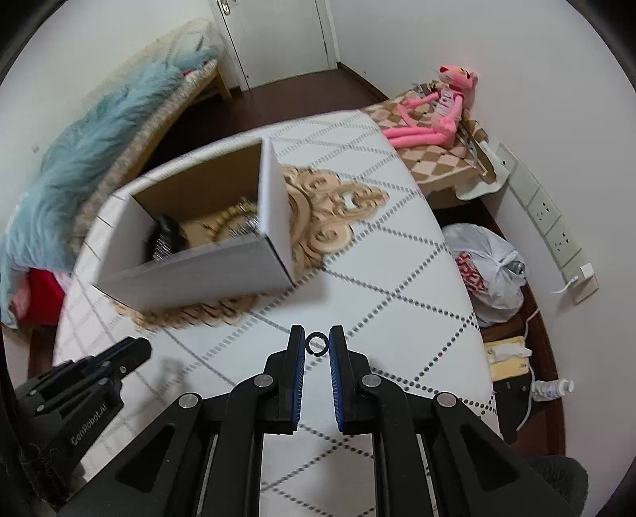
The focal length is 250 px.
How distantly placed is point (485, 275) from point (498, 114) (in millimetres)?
438

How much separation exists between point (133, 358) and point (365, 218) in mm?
227

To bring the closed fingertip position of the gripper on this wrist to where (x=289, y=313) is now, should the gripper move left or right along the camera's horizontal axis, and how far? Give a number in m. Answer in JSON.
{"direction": "left", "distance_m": 0.021}

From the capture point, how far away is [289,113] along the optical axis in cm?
131.0

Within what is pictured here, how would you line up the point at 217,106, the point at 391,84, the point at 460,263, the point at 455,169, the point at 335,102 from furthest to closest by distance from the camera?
the point at 217,106 → the point at 335,102 → the point at 391,84 → the point at 455,169 → the point at 460,263

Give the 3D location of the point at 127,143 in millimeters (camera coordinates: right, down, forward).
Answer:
(-642, -430, 561)

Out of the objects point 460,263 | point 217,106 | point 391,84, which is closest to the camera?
point 460,263

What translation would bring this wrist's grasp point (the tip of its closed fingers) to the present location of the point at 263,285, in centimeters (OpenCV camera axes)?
(-4.2, -2.4, 6.0)

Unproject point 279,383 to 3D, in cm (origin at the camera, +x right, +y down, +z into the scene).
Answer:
(-1.2, 3.8, 7.6)

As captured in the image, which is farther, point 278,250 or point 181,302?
point 181,302

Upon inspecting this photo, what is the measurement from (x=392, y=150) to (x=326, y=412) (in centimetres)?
28.8

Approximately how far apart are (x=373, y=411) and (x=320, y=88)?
2.02m

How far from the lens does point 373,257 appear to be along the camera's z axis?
199mm

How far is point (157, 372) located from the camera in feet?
0.58

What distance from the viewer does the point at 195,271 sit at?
0.16 m

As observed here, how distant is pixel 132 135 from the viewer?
58.4 cm

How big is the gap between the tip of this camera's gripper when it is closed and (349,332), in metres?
0.05

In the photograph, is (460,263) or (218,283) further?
(460,263)

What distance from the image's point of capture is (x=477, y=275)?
43.6 cm

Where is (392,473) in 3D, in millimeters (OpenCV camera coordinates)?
(17, 44, 38)

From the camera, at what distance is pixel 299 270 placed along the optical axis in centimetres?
20.5

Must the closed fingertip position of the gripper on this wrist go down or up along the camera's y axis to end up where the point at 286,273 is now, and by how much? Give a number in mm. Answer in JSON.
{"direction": "up", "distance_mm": 34}

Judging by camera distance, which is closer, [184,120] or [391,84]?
[391,84]

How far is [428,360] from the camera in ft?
0.49

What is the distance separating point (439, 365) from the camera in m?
0.15

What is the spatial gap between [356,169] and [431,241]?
12.1 cm

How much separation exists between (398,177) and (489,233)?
1.456ft
